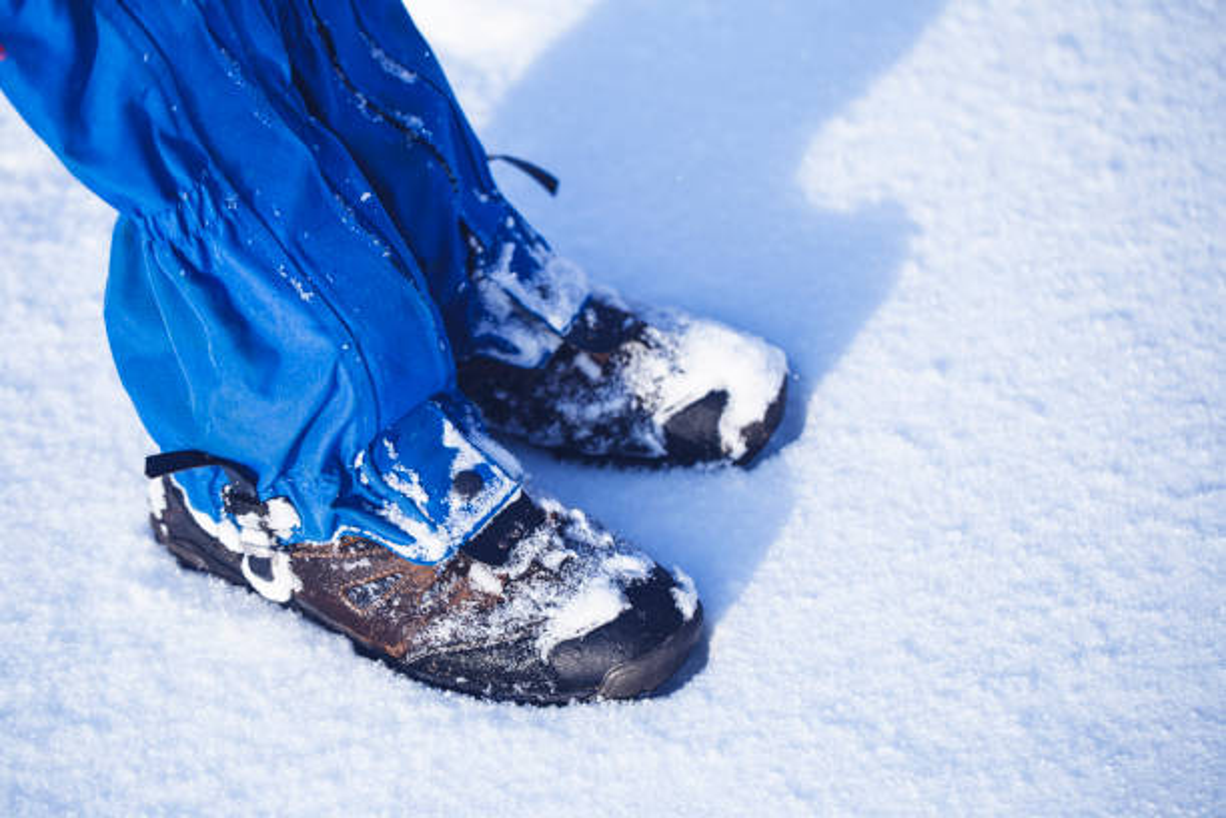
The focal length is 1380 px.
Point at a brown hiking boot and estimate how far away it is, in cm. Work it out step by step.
Pixel: (471, 602)
Endpoints: (159, 538), (696, 638)
Size in the image = sqrt((696 - 159)^2 + (638 - 538)^2) = 546 px
Physical size ≈ 28.5 cm
Distance = focal length * physical size / size in the image = 1380 * 28.5 / 546 = 72.0 cm
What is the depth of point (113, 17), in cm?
54.9
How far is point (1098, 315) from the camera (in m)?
0.895
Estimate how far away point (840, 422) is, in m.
0.851
